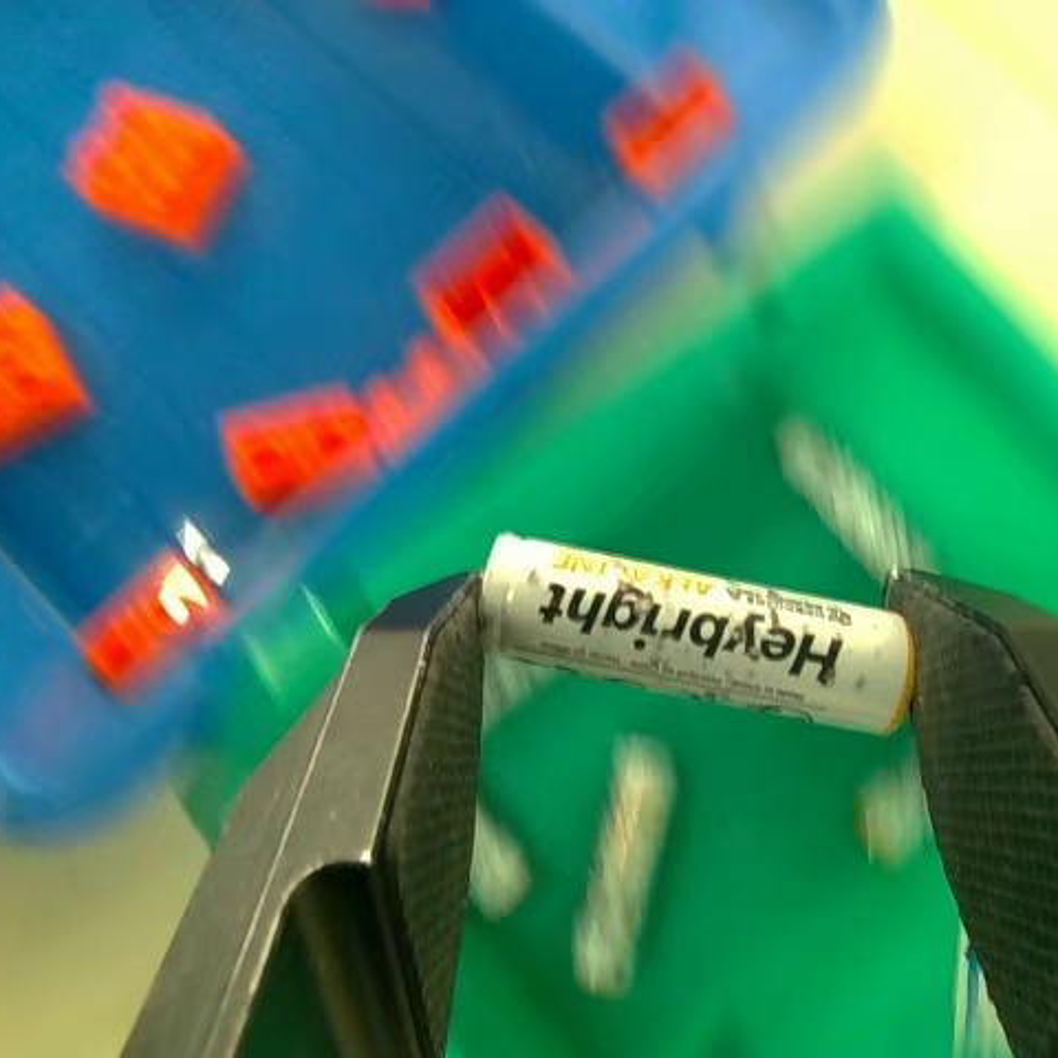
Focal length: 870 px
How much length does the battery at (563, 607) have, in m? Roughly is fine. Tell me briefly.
Roughly 0.05 m.
